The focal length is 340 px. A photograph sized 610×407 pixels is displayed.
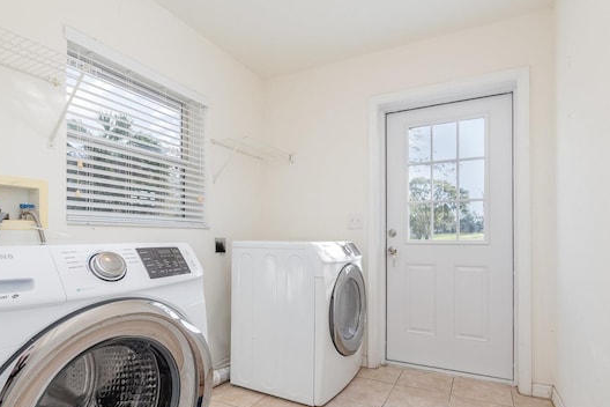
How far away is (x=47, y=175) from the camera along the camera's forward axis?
5.20ft

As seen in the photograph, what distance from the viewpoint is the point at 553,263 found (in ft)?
6.34

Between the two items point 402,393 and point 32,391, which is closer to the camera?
point 32,391

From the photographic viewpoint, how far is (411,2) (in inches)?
81.1

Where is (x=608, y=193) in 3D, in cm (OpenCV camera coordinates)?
(106, -3, 112)

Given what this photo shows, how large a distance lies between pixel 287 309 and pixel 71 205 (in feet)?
3.98

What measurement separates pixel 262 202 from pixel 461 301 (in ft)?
5.76

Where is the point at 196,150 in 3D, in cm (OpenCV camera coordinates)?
(-74, -36, 240)

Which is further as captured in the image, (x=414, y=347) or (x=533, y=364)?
(x=414, y=347)

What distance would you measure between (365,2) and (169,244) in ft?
5.95

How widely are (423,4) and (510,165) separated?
117 centimetres

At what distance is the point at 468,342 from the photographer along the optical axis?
2.25 metres

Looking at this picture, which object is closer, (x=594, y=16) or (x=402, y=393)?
(x=594, y=16)

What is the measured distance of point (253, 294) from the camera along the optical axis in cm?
209

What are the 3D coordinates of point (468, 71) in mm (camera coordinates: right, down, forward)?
(1114, -895, 2269)

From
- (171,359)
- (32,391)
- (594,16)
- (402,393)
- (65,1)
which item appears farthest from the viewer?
(402,393)

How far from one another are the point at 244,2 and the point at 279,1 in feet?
0.69

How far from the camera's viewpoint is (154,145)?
2.13 m

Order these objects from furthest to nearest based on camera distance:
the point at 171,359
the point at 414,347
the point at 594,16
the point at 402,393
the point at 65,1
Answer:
the point at 414,347 → the point at 402,393 → the point at 65,1 → the point at 594,16 → the point at 171,359

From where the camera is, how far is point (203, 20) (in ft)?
7.52

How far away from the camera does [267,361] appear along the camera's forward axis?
202 cm

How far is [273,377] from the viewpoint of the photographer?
1987 millimetres

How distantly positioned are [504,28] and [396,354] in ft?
7.82
